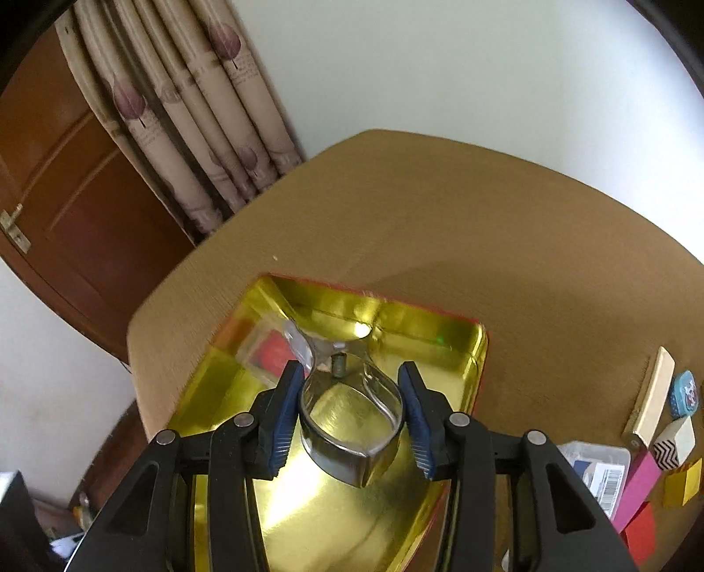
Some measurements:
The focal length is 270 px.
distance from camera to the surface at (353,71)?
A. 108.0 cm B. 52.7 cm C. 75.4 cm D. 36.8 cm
D
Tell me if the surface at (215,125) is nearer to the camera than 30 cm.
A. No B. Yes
A
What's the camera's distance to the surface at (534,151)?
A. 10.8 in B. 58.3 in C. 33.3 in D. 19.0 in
A
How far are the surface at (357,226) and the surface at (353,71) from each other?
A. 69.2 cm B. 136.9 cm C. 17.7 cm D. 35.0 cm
D
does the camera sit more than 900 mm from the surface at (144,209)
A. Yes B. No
B
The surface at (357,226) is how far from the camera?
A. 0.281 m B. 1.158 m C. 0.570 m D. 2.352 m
A
